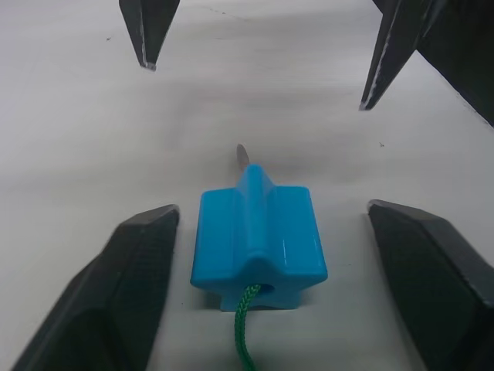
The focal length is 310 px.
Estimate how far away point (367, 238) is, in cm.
9.8
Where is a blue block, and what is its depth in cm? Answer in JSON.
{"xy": [258, 240], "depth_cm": 6.7}
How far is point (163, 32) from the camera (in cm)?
10.4
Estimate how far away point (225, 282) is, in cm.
7.2
